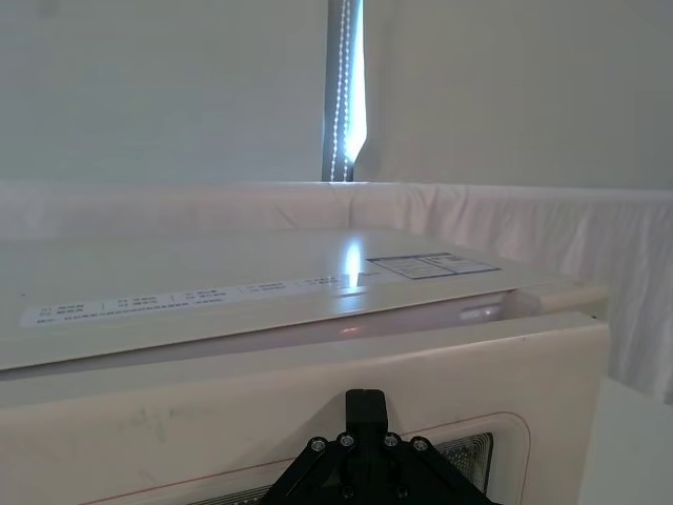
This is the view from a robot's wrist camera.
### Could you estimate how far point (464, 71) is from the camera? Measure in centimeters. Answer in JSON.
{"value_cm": 84.1}

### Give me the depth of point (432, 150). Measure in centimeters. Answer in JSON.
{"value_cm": 86.1}

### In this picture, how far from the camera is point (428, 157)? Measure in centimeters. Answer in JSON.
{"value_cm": 86.2}

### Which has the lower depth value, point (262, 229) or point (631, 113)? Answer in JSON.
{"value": "point (262, 229)"}

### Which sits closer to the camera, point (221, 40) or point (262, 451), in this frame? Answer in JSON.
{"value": "point (262, 451)"}

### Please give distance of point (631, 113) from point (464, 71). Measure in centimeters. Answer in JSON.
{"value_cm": 50.4}

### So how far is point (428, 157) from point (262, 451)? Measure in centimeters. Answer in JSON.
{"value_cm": 77.8}

